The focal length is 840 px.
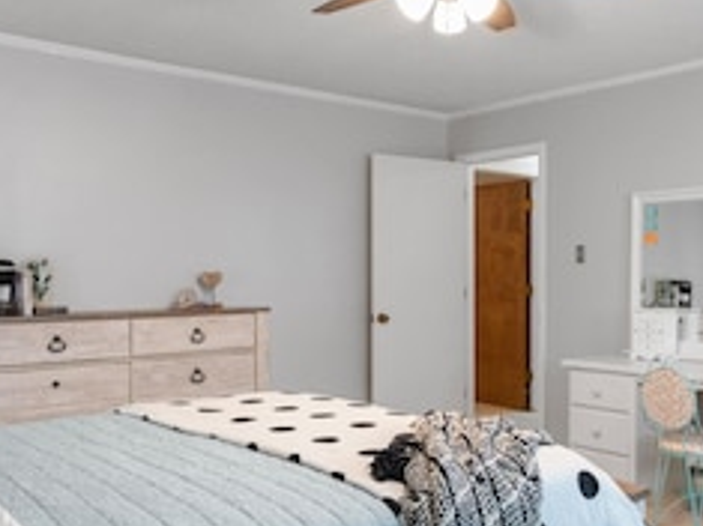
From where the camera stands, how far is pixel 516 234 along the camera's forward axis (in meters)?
6.22

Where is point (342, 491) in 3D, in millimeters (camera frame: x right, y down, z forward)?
(-7, 495, 1843)

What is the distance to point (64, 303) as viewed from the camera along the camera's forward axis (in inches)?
183

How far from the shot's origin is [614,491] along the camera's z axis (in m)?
2.00

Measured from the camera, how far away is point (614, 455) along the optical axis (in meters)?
4.11

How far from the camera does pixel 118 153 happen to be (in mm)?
4794

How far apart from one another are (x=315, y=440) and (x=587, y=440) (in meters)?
2.43

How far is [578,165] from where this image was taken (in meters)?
5.03

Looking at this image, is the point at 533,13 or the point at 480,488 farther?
the point at 533,13

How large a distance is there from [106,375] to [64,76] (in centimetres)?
156

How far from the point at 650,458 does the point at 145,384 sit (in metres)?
2.63

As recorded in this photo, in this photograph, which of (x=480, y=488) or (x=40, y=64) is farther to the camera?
(x=40, y=64)

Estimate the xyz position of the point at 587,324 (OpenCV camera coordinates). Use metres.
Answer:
(1.47, 0.38, 5.01)

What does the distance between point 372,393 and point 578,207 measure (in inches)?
70.7

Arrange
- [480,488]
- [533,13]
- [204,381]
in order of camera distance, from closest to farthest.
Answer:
[480,488]
[533,13]
[204,381]

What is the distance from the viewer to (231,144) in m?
5.15

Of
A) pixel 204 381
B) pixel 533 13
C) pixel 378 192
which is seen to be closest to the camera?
pixel 533 13

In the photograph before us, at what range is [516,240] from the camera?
20.4 feet

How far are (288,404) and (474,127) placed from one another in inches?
136

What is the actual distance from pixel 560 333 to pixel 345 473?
3.52 metres

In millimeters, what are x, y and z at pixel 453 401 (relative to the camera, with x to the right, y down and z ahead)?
(729, 959, 5748)

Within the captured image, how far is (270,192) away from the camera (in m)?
5.29

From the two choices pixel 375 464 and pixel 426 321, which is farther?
pixel 426 321
